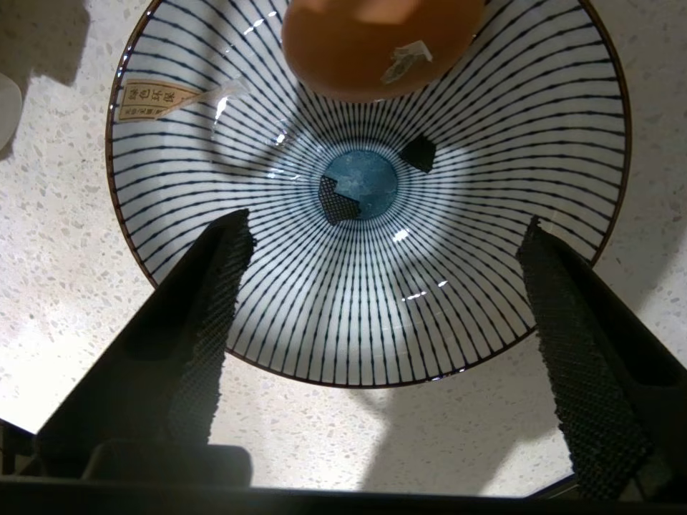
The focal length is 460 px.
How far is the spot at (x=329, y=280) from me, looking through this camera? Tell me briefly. 0.215 m.
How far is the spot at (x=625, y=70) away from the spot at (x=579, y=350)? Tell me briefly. ~0.131 m
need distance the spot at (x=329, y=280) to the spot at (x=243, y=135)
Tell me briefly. Close to 0.075 m.
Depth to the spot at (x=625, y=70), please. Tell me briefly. Maybe 0.170 m.
